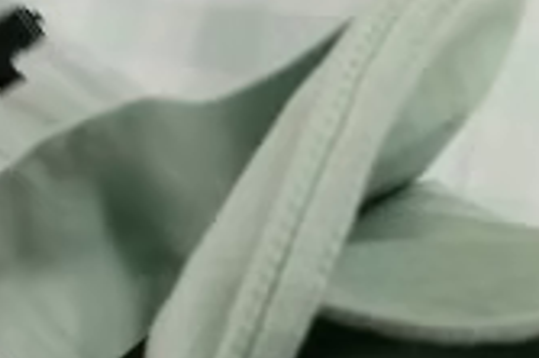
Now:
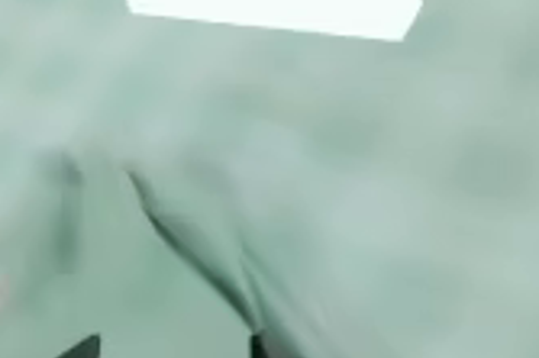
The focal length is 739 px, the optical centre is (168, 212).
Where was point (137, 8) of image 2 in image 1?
out of view
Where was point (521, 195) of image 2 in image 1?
out of view
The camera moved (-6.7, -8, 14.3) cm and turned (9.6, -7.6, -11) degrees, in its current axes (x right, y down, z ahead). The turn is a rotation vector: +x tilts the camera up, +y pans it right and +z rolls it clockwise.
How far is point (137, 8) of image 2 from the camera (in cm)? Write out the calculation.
Same point in image 1: out of view, so can't triangulate
Depth ≈ 53.7 cm
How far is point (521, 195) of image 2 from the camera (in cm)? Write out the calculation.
Same point in image 1: out of view, so can't triangulate
Depth ≈ 33.8 cm
